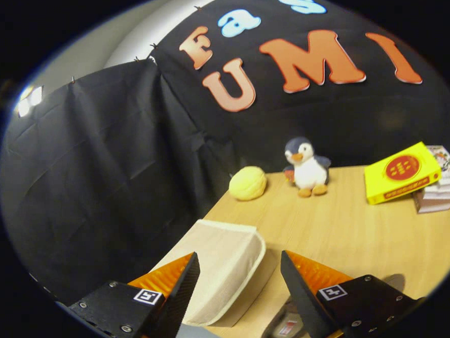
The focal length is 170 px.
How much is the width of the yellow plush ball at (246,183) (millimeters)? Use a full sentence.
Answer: The physical width of the yellow plush ball at (246,183) comes out to 147 millimeters.
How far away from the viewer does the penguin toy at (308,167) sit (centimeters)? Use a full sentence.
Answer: From the lens, the penguin toy at (308,167) is about 52.6 centimeters away.
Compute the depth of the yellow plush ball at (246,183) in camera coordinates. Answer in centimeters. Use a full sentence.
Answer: The z-distance from the camera to the yellow plush ball at (246,183) is 66.2 centimeters.
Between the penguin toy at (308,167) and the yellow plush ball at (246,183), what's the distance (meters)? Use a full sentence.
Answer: Going straight from the penguin toy at (308,167) to the yellow plush ball at (246,183) covers 0.250 meters.
